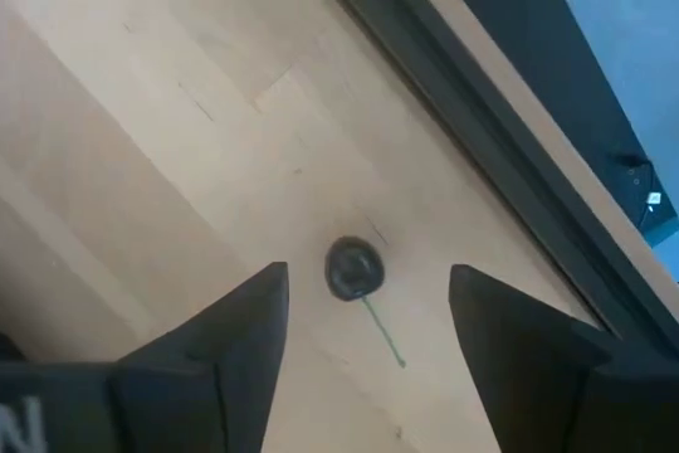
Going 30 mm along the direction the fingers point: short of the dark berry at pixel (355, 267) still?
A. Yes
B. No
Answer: A
